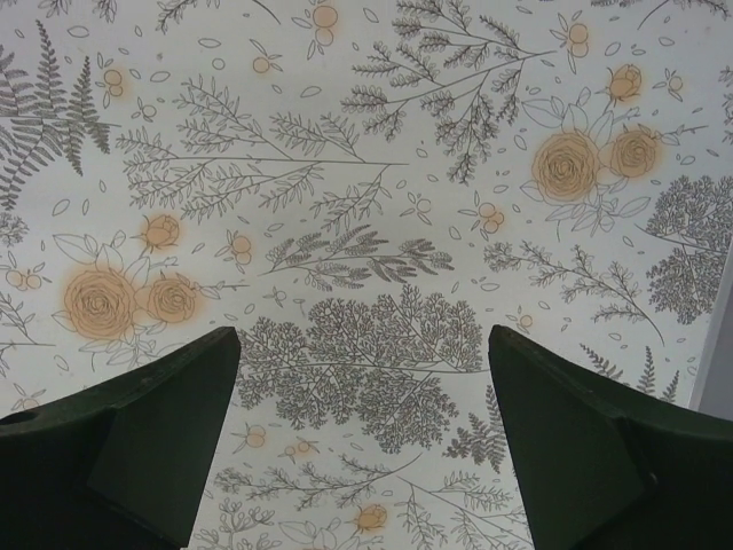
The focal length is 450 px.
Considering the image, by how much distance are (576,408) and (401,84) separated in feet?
0.68

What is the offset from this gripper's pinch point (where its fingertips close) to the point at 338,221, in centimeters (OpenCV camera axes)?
(-1.5, -5.2, 10.7)

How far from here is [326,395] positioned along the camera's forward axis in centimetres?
27.5

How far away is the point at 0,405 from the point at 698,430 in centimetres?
33.7

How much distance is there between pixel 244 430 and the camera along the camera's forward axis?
276 mm

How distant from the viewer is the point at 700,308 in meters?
0.28

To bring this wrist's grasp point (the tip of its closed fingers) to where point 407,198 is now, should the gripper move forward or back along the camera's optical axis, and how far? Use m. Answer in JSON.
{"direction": "forward", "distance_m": 0.107}

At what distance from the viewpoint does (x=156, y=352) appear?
10.40 inches

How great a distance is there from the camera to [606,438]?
76mm

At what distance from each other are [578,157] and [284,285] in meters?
0.18

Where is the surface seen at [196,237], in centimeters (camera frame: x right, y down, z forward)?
(-9.6, -2.4, 25.4)

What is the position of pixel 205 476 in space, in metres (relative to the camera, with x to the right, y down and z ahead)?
(-0.044, 0.053, 0.121)

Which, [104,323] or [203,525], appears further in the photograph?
[203,525]

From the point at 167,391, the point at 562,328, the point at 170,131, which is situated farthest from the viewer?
the point at 562,328

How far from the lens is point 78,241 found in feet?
0.82

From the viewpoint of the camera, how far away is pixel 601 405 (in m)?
0.08

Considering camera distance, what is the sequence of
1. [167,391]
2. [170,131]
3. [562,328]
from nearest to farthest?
1. [167,391]
2. [170,131]
3. [562,328]

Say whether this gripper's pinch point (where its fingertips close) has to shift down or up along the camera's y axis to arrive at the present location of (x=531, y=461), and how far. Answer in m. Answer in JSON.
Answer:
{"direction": "down", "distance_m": 0.026}

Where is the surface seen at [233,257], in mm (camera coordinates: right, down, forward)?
(-76, -13, 257)

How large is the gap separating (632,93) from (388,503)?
28.8 centimetres

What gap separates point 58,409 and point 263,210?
0.602 feet

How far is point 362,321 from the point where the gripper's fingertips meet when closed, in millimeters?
119

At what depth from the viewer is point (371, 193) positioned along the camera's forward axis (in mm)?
255

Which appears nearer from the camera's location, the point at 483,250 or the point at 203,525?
the point at 483,250

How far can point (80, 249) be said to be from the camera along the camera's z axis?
9.89 inches

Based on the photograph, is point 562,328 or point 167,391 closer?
point 167,391

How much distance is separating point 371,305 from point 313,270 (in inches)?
1.57
